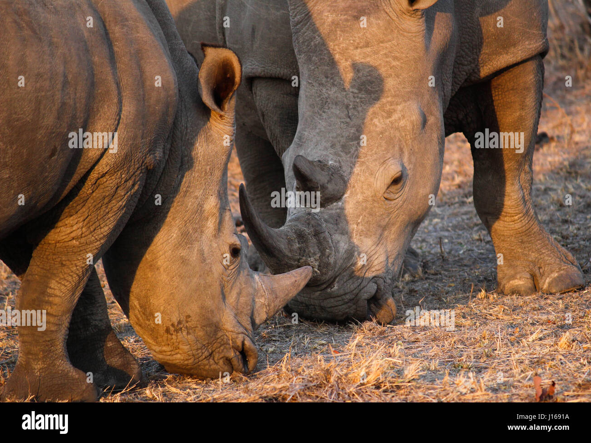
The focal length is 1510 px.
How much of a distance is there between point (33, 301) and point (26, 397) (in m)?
0.40

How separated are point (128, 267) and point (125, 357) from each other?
58 centimetres

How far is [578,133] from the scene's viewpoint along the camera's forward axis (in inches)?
823

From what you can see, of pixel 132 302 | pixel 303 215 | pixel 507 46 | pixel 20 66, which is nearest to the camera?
pixel 20 66

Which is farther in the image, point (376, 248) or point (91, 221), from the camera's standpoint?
point (376, 248)

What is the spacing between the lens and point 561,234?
1316 cm

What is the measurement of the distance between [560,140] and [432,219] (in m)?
5.48

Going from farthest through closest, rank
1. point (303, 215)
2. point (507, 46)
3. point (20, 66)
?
point (507, 46)
point (303, 215)
point (20, 66)

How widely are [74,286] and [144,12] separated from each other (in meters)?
1.27

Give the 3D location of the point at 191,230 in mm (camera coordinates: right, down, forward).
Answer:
(-467, 40, 6812)

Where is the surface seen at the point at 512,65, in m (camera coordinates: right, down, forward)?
(1.54, -1.11, 10.73)

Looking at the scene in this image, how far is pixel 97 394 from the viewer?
647 centimetres

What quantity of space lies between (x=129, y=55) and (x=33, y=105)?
82 cm

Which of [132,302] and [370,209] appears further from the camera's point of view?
[370,209]

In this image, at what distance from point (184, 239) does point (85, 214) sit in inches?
24.5

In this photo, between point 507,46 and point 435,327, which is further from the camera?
point 507,46

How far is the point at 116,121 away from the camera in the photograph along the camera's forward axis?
6.15 metres

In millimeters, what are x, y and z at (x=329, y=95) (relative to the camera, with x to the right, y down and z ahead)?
(203, -746, 8930)

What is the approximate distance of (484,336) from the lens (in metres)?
8.07

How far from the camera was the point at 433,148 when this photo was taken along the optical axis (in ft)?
30.2

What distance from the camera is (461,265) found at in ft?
40.9

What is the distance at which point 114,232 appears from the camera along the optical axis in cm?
641

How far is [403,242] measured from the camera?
9.13m
